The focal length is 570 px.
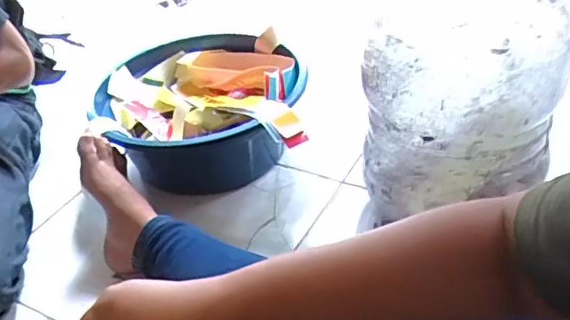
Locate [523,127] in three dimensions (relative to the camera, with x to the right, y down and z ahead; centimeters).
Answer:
(26.8, -3.6, 63.7)

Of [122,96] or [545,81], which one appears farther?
[122,96]

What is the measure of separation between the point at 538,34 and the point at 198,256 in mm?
479

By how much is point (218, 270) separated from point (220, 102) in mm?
331

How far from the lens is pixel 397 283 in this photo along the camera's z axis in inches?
14.50

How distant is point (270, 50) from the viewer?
3.410 ft

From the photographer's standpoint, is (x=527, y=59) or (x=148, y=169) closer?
(x=527, y=59)

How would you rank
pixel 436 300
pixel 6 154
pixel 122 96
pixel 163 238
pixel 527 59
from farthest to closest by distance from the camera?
pixel 122 96 → pixel 6 154 → pixel 163 238 → pixel 527 59 → pixel 436 300

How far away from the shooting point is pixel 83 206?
3.019ft

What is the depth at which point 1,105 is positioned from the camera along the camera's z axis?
96.4 cm

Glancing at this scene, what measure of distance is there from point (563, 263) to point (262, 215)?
0.58 m

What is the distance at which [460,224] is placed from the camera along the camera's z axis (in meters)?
0.37

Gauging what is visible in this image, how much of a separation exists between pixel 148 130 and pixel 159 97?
8.8cm

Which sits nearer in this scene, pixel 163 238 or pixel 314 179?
pixel 163 238

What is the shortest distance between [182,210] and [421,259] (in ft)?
2.04

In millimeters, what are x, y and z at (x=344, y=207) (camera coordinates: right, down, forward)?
(97, 77, 926)

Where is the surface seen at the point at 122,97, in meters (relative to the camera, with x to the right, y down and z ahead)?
(-0.287, -0.110, 1.001)

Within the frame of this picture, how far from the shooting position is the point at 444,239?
36.5cm

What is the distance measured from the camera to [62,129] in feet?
4.53

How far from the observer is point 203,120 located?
0.98 metres

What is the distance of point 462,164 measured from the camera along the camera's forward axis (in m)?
0.67

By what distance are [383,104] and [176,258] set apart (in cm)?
32.9

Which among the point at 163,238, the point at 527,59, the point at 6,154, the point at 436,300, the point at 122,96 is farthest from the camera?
the point at 122,96
